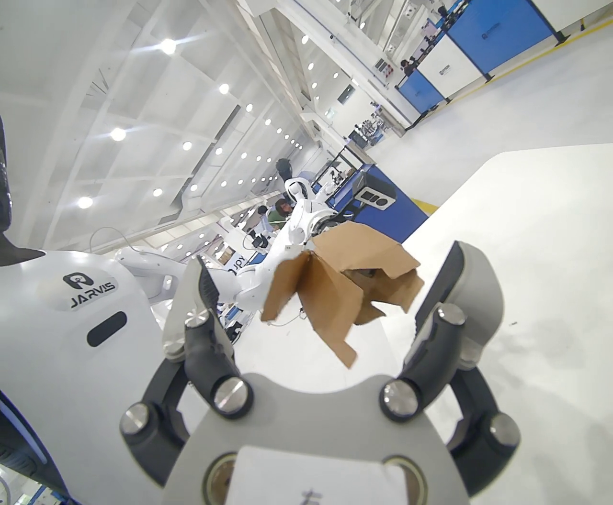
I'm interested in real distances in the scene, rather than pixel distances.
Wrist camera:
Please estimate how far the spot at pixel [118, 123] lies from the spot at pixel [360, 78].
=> 4.40m
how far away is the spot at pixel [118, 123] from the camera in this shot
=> 3.40m
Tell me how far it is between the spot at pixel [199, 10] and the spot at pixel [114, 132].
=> 2.25m
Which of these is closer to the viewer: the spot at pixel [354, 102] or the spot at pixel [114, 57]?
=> The spot at pixel [114, 57]
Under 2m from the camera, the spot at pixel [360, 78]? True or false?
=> False
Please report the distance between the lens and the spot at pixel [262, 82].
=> 5.19m
